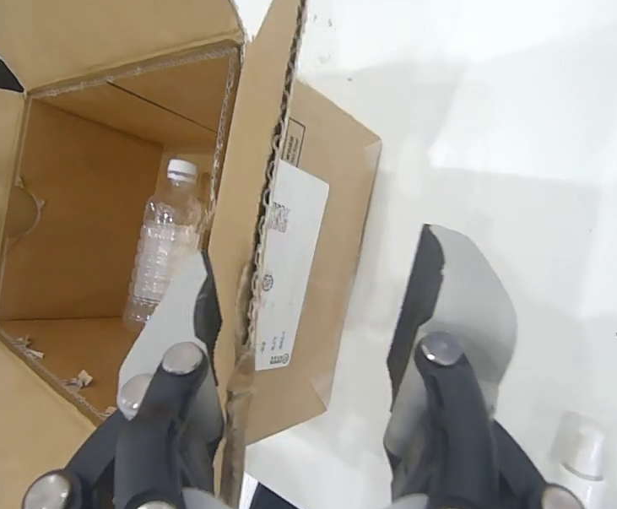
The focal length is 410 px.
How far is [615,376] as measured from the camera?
0.737ft

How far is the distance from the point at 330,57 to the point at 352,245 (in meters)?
0.18

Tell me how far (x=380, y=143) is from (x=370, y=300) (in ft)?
0.41

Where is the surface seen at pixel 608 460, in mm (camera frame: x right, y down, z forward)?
(175, 121, 222)

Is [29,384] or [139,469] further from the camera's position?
[29,384]

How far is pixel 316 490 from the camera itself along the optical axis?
0.34 meters

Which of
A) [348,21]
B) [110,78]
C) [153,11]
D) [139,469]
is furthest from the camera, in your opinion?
[348,21]

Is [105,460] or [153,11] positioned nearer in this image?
[105,460]

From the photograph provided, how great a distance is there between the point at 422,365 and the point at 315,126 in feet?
0.65

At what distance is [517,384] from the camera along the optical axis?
0.840ft

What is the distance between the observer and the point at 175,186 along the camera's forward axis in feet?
1.44

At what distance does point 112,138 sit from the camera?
419 millimetres

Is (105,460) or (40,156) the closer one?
(105,460)

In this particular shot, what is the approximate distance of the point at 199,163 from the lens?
43.1 centimetres

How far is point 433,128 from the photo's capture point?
305 mm

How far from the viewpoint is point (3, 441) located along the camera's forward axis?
0.27m

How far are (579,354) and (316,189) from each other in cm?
19.2

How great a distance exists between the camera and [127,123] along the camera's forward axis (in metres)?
0.39

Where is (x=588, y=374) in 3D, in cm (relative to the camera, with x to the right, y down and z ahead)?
(16.7, 7.2, 23.3)

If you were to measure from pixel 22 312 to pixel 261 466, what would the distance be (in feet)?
0.91

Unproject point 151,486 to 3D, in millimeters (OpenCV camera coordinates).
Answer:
(-26, 37, 64)

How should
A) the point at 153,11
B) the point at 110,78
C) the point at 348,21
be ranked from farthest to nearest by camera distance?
the point at 348,21 > the point at 110,78 > the point at 153,11

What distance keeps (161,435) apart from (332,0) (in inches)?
15.94
